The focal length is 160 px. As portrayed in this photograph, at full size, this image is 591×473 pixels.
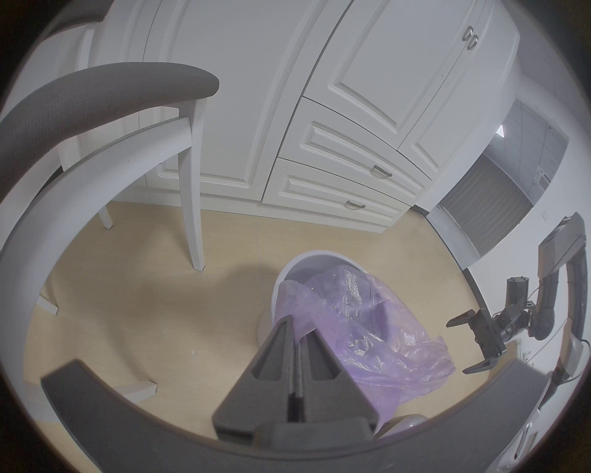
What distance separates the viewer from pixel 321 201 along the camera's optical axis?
2.068 feet

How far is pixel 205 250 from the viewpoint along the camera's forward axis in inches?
17.91

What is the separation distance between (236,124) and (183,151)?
9.59 inches

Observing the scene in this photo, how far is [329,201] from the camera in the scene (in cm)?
64.1

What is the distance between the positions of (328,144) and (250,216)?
389 mm

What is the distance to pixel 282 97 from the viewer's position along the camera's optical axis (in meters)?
0.312

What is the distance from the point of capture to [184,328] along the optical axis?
29.9 cm

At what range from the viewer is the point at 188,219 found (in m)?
0.267

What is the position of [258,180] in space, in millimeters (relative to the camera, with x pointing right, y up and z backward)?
(-121, 185, -496)

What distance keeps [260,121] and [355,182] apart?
1.338ft

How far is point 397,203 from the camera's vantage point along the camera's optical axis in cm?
73.3

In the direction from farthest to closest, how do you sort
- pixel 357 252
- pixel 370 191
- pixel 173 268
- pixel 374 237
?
1. pixel 374 237
2. pixel 357 252
3. pixel 370 191
4. pixel 173 268

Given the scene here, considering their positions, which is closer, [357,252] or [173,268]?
[173,268]

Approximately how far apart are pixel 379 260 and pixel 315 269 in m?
0.612

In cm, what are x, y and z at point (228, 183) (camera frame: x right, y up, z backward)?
(-21.6, 17.5, -48.1)

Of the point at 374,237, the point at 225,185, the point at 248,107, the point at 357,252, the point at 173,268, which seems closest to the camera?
the point at 248,107

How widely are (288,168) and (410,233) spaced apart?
51.29 inches

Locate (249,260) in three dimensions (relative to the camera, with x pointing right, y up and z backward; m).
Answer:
(-0.146, -0.074, -0.499)

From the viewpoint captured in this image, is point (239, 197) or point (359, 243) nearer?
point (239, 197)

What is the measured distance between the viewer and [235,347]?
32.3 centimetres

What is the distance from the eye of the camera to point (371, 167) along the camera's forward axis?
53.2 cm

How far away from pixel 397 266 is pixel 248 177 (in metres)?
0.886
